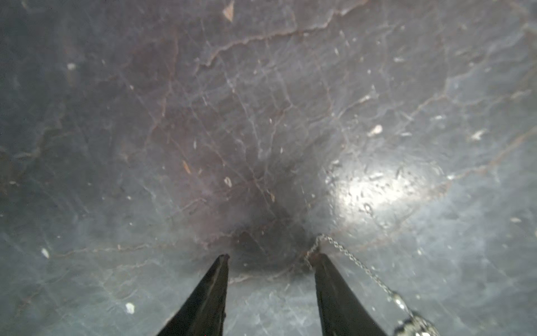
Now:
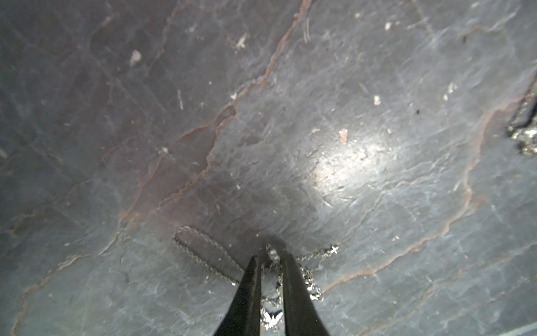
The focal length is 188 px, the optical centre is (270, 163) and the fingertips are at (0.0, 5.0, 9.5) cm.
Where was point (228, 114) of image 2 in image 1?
[439, 190]
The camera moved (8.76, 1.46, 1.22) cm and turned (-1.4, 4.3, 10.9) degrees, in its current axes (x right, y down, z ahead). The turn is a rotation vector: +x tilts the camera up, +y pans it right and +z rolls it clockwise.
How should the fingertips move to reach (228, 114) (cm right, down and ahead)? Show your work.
In image 1: (439, 190)
Lens distortion: small
With the camera's turn undone = (439, 190) rotated by (1.4, -4.3, -10.9) degrees = (416, 155)
Shift in x = 416 − 228 = 188 px
Pixels from centre = 416 − 270 = 146 px
Depth = (focal length × move right − pixels from centre × move ahead) / shift = (188 × 8.76 − 146 × 1.22) / 188 = (1646.88 − 178.12) / 188 = 1468.76 / 188 = 7.8 cm
Right of the camera = (x − centre x) × depth / focal length = (228 − 270) × 7.8 / 188 = -1.7 cm
Down from the camera = (y − centre y) × depth / focal length = (114 − 163) × 7.8 / 188 = -2.0 cm
From the fingertips = (right, down, depth) − fingertips = (-1.7, -2.0, 7.8) − (0.0, 5.0, 9.5) = (-1.7, -7.0, -1.7) cm
Between the fingers? no
